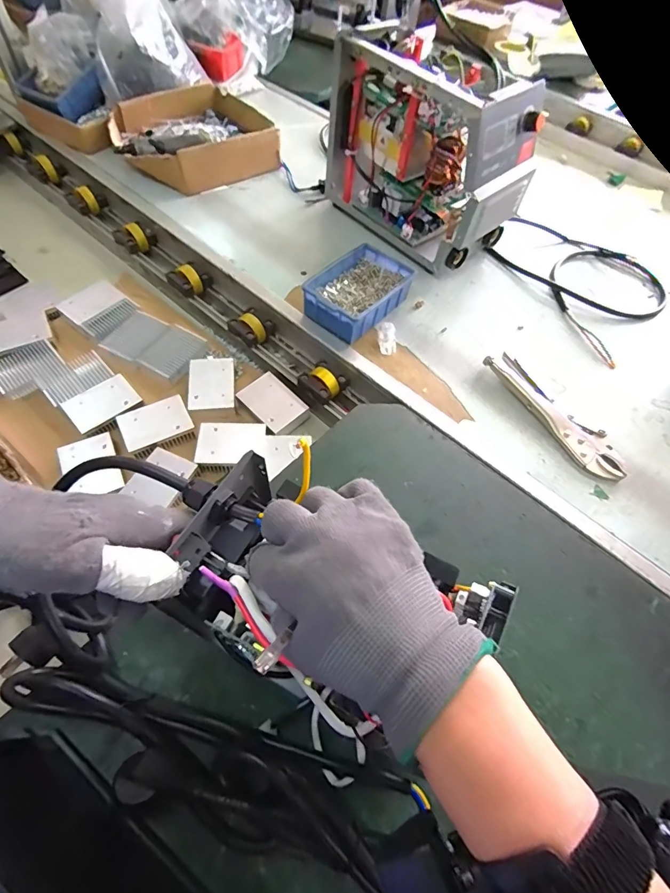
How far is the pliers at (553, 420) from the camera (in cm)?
53.8
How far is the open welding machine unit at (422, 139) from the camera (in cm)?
64.4
